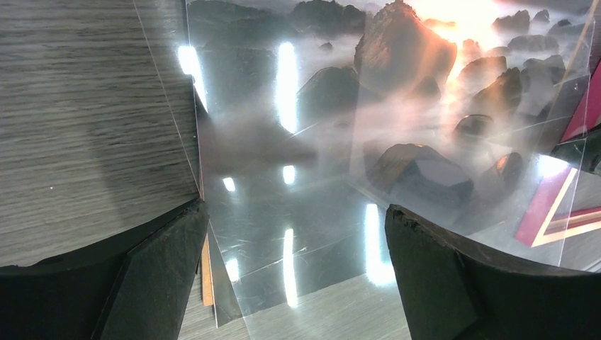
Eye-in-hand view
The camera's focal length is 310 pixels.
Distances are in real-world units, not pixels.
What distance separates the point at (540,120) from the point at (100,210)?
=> roughly 33.8cm
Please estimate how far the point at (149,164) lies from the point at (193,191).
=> roughly 2.4cm
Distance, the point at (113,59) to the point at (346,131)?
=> roughly 11.6cm
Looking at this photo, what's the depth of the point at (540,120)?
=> roughly 27.0cm
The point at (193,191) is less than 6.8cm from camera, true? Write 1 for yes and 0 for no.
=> 0
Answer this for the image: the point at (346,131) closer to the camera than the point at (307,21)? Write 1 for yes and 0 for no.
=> 0
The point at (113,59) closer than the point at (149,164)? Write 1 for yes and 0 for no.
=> 1
